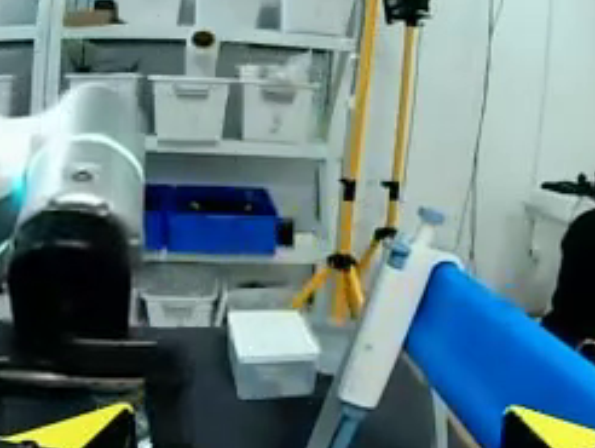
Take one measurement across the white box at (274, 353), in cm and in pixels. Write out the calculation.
True size ≈ 11.1 cm
Opposite edges: (230, 357), (319, 350)
Size in pixels = √((319 − 230)² + (357 − 350)²) = 89 px
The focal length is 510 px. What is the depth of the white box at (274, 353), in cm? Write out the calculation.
Depth = focal length × true size ÷ size in pixels = 510 × 11.1 ÷ 89 = 63.6 cm
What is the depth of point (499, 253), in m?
2.84
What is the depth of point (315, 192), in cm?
251.5
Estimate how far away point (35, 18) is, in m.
1.81
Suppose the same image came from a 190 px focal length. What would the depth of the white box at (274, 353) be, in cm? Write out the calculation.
Depth = focal length × true size ÷ size in pixels = 190 × 11.1 ÷ 89 = 23.7 cm
